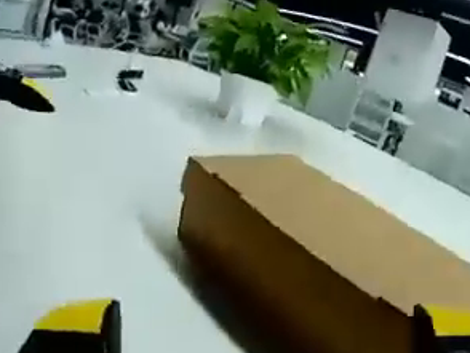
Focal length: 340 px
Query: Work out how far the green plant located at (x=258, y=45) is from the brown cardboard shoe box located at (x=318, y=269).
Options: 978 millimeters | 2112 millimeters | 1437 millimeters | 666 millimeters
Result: 666 millimeters
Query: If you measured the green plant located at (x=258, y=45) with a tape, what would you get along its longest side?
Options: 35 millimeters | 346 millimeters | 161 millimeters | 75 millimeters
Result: 346 millimeters
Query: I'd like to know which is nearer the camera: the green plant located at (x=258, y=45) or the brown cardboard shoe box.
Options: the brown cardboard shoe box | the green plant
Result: the brown cardboard shoe box
